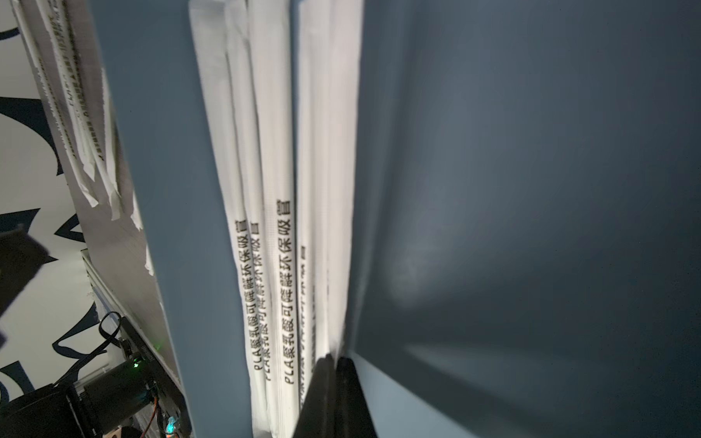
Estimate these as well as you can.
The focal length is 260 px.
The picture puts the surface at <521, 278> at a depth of 2.5 in.
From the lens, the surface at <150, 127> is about 3.5 in away.
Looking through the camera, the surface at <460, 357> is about 3.2 in away.
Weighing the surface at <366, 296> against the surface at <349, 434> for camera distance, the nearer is the surface at <349, 434>.
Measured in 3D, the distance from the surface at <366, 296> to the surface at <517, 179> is 2.3 in.
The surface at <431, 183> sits 2.6 in from the camera.
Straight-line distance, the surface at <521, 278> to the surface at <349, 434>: 2.1 in.
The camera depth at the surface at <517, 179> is 2.2 in.
